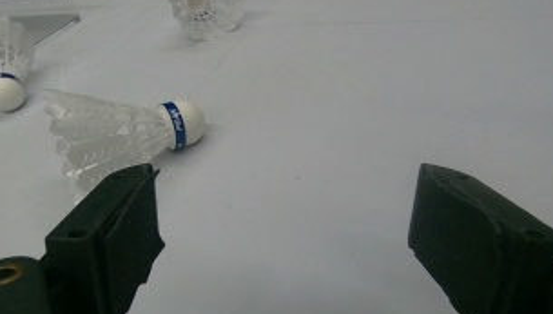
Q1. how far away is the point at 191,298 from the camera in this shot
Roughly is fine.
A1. Around 15cm.

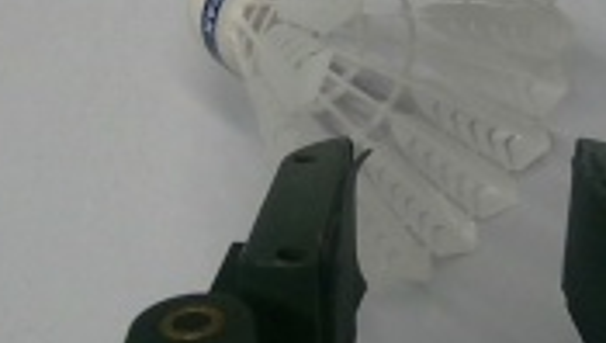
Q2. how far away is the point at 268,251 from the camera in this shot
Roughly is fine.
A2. Around 8cm.

